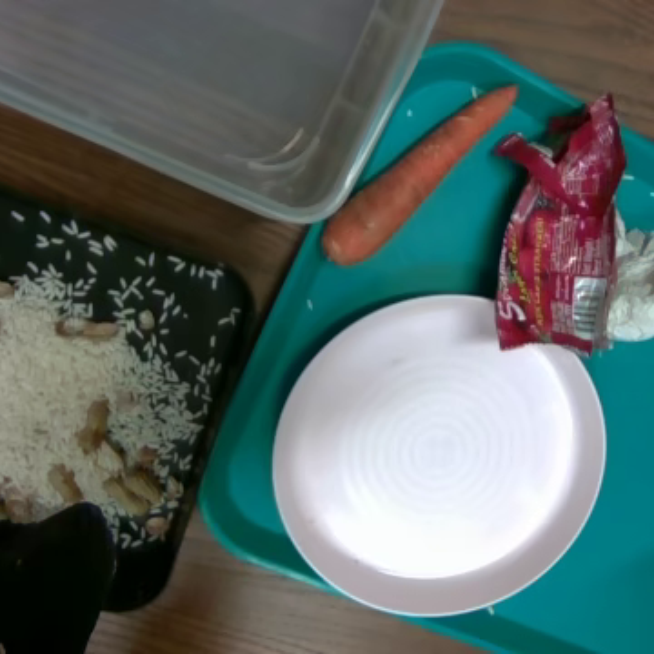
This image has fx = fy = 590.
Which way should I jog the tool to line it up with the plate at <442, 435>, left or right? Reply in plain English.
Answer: To grasp the plate at <442, 435>, the jaws have to slide right.
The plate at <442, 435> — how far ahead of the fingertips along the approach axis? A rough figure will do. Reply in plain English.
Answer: Depth-wise, along the approach, the plate at <442, 435> lies in front of the fingers by 0.20 m.
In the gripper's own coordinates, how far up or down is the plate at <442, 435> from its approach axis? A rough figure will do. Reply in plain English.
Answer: The TCP, moving up or down in the gripper's own frame to center on the plate at <442, 435>, needs to go 0.13 m down.
